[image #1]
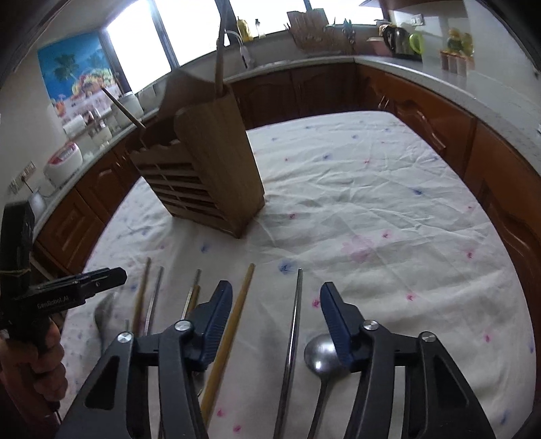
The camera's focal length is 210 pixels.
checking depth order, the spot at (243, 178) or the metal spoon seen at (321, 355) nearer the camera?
The metal spoon seen at (321, 355)
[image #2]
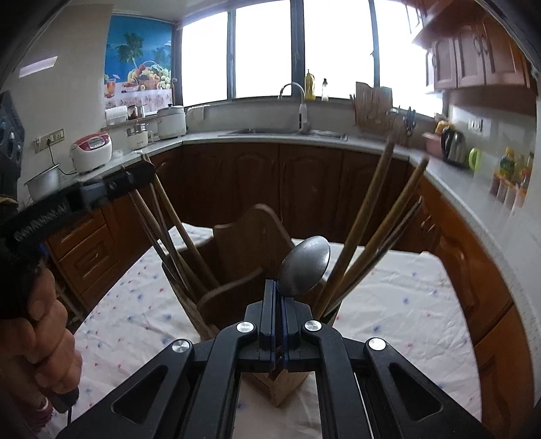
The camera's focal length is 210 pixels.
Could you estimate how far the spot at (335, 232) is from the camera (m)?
1.116 metres
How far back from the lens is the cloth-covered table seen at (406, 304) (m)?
0.248 metres
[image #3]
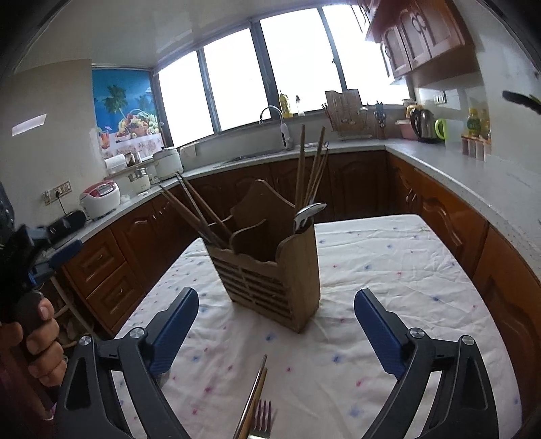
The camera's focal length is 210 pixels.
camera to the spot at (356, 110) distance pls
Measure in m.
1.171 metres
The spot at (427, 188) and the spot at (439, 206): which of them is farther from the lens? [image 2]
The spot at (427, 188)
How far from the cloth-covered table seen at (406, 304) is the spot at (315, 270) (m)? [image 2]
0.242 metres
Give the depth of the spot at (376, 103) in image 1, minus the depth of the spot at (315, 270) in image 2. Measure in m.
0.501 metres
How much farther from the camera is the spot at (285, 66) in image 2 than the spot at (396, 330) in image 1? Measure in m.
1.112 metres
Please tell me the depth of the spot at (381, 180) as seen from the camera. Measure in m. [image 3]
0.990 metres
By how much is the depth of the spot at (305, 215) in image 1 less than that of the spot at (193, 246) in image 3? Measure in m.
0.303 metres
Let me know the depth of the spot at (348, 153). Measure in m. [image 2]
0.891 metres
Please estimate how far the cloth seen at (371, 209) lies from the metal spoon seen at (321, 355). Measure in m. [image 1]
0.134 metres
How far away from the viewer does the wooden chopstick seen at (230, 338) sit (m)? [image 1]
0.136 metres
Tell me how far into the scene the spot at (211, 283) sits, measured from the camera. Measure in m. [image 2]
0.175 metres
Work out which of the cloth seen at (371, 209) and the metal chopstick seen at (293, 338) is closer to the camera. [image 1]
The metal chopstick
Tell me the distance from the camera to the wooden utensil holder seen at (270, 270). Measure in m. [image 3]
0.203 metres
